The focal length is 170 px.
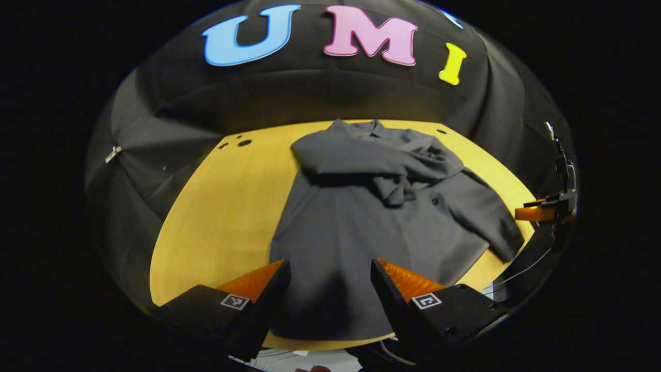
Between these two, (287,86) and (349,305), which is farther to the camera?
(287,86)

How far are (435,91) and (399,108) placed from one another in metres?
0.223

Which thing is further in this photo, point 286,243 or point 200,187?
point 200,187

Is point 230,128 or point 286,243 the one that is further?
point 230,128

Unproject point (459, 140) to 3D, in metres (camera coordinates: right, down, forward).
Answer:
(0.577, -0.249, 0.537)

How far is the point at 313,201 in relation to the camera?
0.274 metres

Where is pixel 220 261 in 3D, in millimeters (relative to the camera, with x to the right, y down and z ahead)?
(-160, 120, 181)

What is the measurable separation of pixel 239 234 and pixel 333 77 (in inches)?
22.96

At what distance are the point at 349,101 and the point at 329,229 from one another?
21.78 inches

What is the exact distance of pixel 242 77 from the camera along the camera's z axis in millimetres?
365

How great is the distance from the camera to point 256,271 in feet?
0.348

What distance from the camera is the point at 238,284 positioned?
0.264ft

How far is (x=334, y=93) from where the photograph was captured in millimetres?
507

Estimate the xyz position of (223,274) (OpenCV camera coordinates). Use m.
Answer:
(-0.148, 0.135, 0.166)

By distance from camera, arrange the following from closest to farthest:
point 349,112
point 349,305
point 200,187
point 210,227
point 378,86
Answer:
point 349,305 → point 210,227 → point 200,187 → point 378,86 → point 349,112

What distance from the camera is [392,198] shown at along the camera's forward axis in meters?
0.237

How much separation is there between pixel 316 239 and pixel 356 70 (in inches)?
23.63

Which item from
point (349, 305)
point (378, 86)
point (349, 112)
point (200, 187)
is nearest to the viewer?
point (349, 305)

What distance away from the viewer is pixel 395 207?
0.246m

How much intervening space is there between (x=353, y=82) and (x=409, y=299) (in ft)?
2.137

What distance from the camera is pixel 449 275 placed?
0.482 feet

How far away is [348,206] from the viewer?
25.8 centimetres

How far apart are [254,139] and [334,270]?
531 mm
